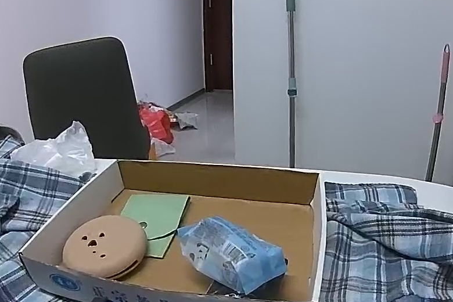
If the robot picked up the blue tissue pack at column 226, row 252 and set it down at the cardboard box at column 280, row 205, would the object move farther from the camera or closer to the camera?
Farther.
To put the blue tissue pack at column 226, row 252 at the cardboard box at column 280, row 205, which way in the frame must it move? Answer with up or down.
Up.
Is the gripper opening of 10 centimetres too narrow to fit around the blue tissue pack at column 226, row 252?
No.
